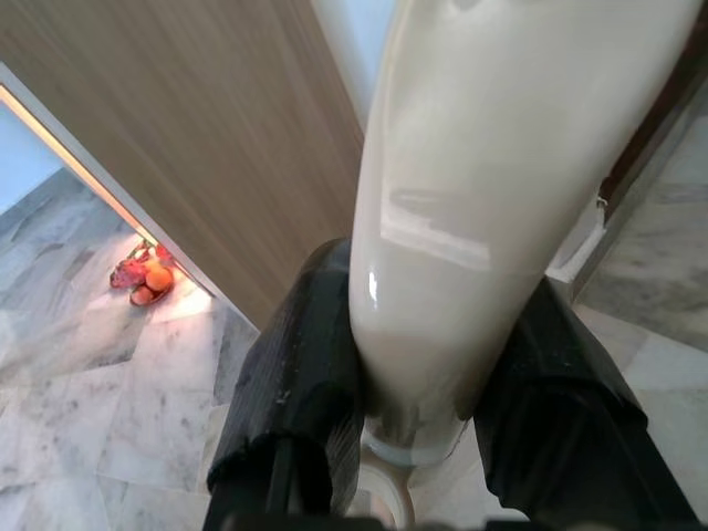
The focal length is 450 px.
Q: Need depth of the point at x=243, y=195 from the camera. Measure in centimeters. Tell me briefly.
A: Looks like 86.0 centimeters.
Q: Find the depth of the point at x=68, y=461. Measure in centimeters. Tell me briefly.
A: Roughly 119.2 centimeters from the viewpoint.
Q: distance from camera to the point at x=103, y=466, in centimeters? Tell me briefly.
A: Depth: 114.0 centimeters.
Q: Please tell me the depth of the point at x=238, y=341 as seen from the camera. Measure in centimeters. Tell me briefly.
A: About 123.9 centimeters.
